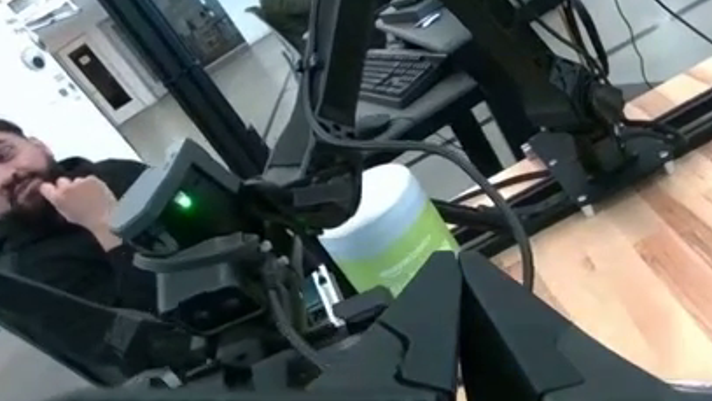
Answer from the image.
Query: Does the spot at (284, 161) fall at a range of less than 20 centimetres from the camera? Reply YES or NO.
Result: NO
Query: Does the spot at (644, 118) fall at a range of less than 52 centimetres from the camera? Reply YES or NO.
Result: NO
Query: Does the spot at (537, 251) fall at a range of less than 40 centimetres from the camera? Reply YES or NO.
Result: NO
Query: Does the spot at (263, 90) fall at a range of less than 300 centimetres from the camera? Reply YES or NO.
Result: NO
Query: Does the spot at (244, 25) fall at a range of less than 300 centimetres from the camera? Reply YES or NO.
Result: NO
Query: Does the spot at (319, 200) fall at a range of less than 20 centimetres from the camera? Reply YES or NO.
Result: NO
